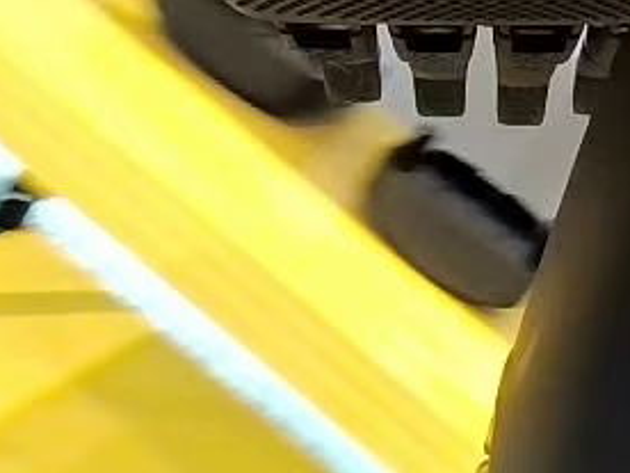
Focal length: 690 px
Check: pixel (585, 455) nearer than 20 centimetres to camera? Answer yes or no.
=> yes
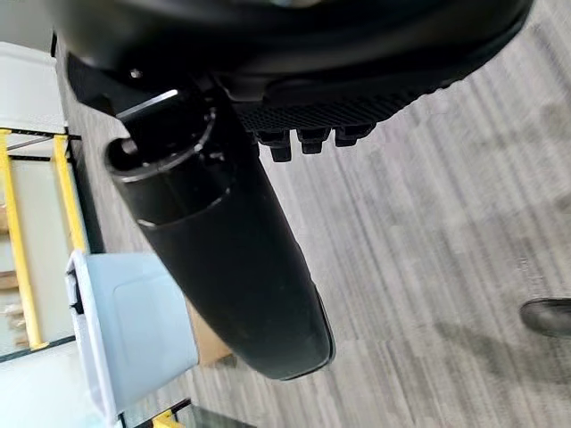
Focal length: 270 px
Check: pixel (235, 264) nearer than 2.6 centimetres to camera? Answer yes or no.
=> no
